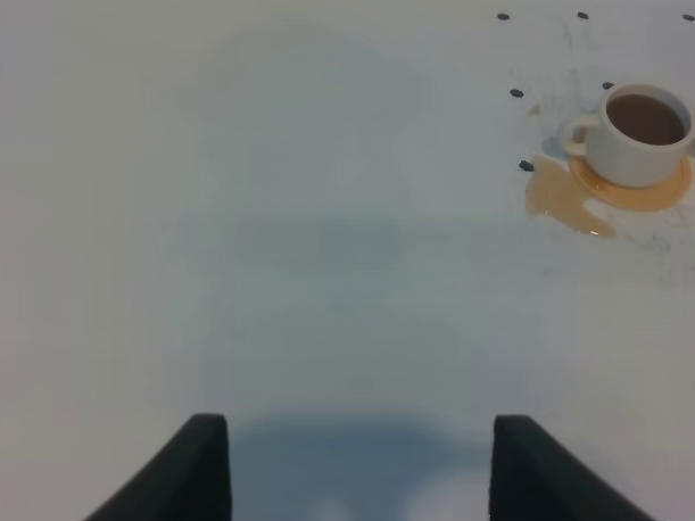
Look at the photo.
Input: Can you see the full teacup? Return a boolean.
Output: true
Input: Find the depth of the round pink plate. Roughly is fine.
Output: I can't spot any round pink plate.
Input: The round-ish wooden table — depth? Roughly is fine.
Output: I don't see the round-ish wooden table anywhere in the frame.
